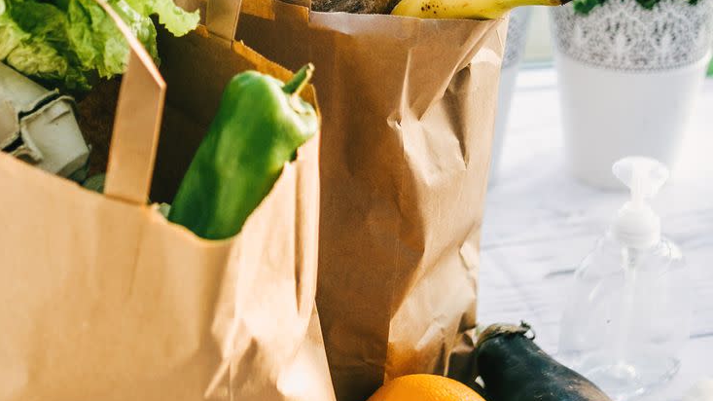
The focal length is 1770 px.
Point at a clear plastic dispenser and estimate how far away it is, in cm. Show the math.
Position in the image: (629, 296)
Endpoints: (618, 400), (646, 156)
Apparent size = √((646 - 618)² + (400 - 156)²) = 246 px
Real size ≈ 15.0 cm
Depth = focal length × real size / apparent size = 1770 × 15.0 / 246 = 107.9 cm
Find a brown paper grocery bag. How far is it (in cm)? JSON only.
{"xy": [97, 346], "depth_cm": 81.9}
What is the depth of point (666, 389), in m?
1.059
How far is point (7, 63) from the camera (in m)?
0.924
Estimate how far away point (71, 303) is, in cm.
81.4
